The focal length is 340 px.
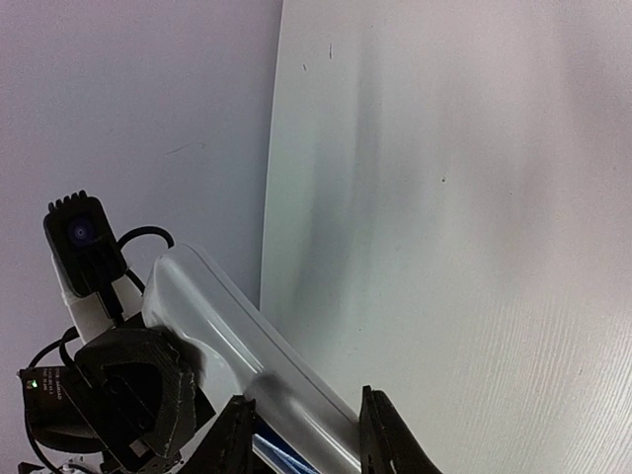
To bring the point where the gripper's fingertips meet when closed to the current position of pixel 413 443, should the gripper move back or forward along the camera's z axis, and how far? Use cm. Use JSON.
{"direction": "back", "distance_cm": 2.9}

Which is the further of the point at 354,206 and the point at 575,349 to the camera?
the point at 354,206

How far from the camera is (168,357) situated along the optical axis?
97 mm

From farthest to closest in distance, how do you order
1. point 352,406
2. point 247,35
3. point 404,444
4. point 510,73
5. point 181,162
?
point 247,35, point 181,162, point 352,406, point 510,73, point 404,444

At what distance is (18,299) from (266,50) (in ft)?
2.027

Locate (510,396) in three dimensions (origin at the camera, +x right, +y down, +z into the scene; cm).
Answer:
(17.6, 13.9, 24.0)

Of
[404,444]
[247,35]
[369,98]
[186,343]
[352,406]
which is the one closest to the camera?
[404,444]

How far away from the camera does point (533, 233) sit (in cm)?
23.1

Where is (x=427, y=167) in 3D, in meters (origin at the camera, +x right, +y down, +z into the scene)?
(0.116, -0.069, 0.315)

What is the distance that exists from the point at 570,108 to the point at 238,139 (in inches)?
20.03

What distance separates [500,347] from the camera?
252 mm

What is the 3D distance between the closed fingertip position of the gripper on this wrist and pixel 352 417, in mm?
14

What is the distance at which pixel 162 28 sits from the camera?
0.466 metres

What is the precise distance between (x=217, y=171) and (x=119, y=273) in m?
0.420

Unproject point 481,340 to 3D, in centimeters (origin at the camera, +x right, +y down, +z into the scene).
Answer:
(15.4, 9.2, 26.8)

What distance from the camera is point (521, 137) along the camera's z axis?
0.234 meters

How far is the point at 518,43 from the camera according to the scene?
8.78 inches

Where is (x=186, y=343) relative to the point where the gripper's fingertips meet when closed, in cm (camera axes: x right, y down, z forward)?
(-3.8, -1.9, 0.5)

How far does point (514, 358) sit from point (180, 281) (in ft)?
0.893

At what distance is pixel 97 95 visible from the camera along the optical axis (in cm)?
42.5

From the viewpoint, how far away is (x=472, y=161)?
275 millimetres

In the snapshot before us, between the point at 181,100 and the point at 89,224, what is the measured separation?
42.5 cm

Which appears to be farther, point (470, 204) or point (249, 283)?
point (249, 283)

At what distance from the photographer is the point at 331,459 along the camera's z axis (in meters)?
0.087

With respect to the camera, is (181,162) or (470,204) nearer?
(470,204)

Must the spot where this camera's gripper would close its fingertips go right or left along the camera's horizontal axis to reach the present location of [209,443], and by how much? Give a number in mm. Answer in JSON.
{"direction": "left", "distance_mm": 22}

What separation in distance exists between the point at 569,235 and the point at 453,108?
15.7 centimetres
